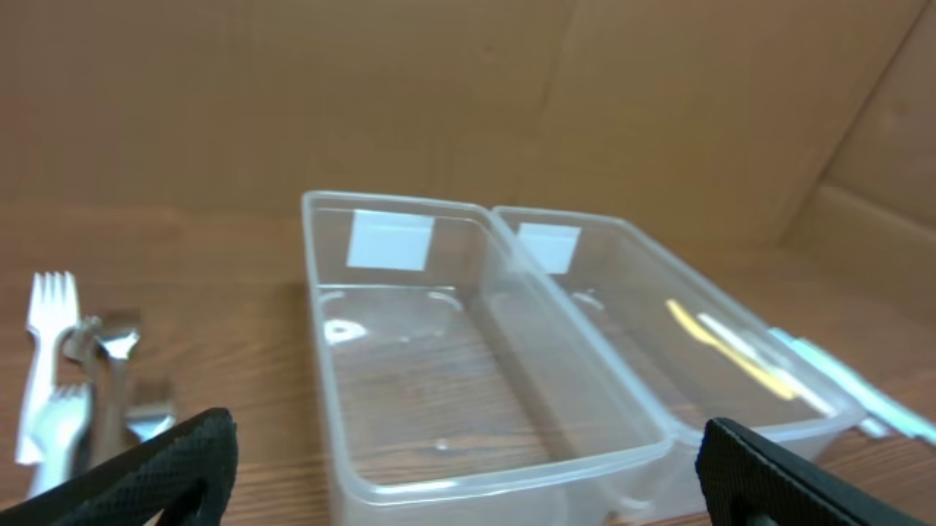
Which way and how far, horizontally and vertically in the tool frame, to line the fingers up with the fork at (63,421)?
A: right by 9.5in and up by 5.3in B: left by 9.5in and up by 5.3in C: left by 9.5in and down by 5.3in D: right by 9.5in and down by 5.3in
C

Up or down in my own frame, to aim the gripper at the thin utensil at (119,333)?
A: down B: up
A

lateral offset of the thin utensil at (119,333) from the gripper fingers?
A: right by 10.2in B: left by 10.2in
B

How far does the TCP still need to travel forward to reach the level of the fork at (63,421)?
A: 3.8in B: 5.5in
B

